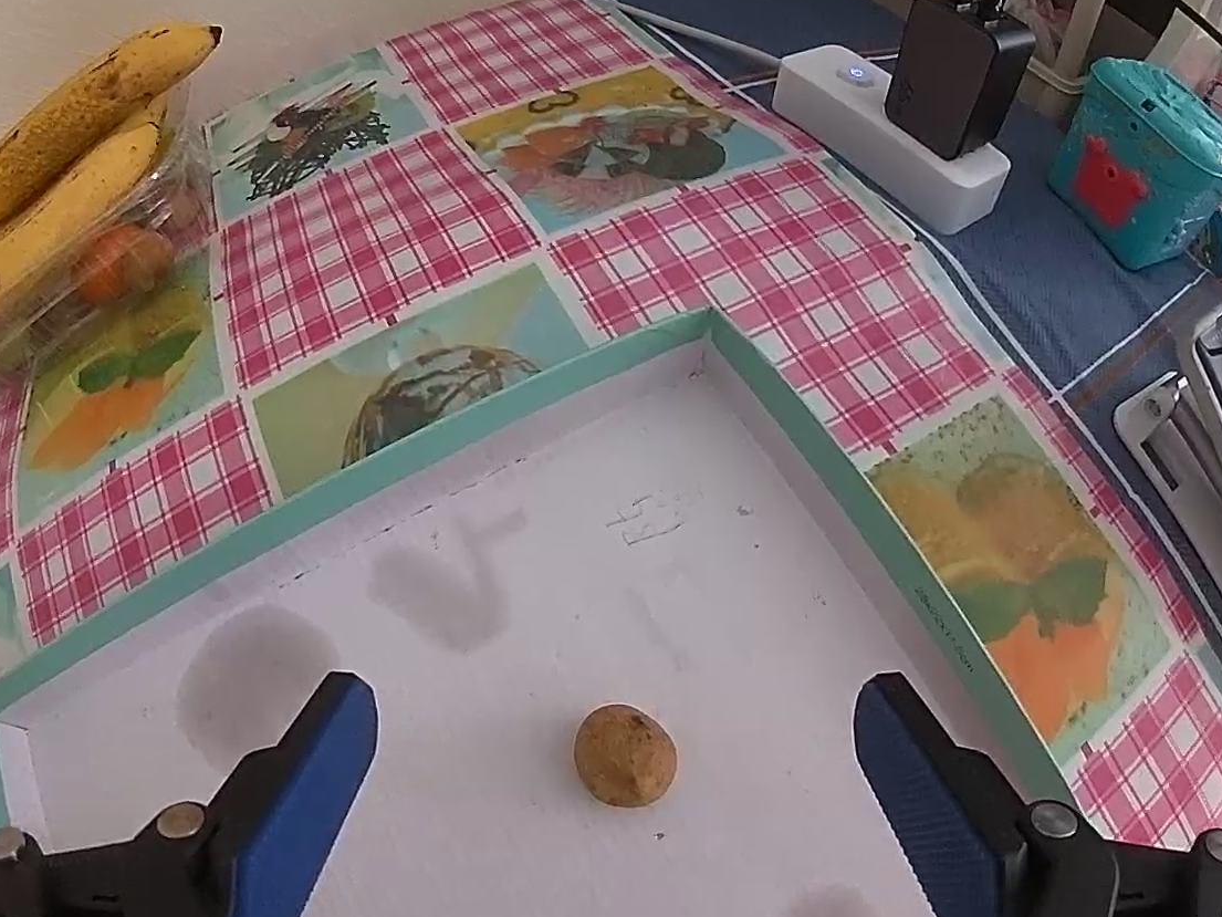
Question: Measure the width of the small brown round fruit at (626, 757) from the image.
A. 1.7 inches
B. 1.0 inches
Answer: B

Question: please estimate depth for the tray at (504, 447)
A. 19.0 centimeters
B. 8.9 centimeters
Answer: A

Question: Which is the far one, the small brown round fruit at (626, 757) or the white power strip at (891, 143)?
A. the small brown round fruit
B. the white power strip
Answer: B

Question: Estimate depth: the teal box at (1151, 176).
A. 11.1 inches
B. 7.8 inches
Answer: B

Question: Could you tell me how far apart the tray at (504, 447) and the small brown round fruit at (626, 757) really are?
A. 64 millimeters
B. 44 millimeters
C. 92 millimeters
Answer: C

